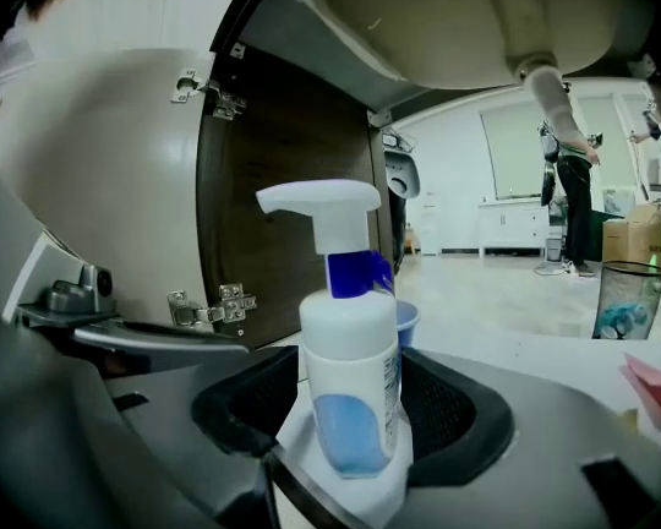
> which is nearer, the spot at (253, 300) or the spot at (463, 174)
the spot at (253, 300)
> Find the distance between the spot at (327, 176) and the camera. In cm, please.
33.4 cm
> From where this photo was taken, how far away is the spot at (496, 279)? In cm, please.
110.9 cm
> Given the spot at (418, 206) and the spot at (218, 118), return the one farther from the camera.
the spot at (418, 206)
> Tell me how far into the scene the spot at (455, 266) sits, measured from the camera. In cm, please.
180.0 cm
